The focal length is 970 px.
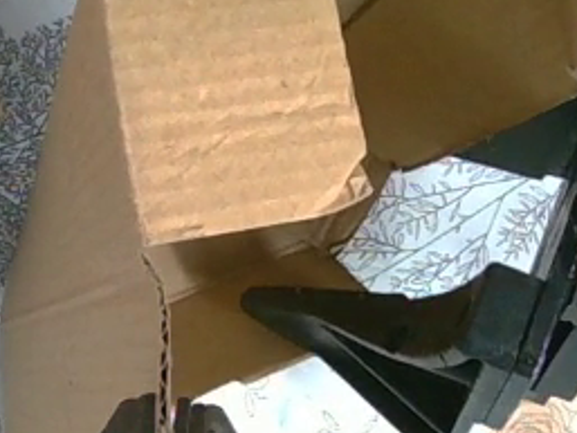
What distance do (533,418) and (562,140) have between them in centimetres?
15.0

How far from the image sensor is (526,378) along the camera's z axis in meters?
0.212

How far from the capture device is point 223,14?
14.7 centimetres

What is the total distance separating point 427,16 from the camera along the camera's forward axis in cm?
21.7

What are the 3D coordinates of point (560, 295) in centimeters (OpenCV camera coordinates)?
(5.7, 1.7, 21.2)

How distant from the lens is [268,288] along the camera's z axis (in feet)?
0.968

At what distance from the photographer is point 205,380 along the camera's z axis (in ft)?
0.982

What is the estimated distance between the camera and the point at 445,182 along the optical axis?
14.81 inches

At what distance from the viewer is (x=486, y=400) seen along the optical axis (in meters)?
0.230

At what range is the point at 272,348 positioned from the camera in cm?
30.5

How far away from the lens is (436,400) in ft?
0.895

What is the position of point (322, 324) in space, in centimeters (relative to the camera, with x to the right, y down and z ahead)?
(0.9, 3.1, 27.7)

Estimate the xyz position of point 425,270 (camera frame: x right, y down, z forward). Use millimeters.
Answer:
(51, 21, 373)
